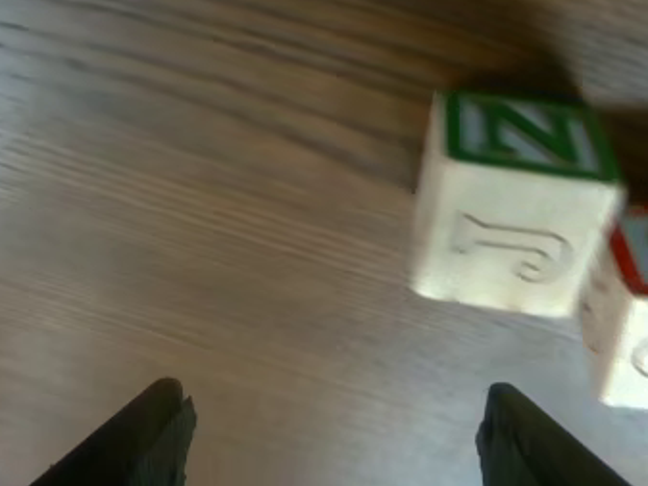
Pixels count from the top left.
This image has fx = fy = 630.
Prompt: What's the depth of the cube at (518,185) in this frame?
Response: Roughly 4.0 inches.

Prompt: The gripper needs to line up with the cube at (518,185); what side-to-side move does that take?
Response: Approximately 1.2 inches to the right.

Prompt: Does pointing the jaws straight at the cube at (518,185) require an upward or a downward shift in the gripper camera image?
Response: Needs to go up.

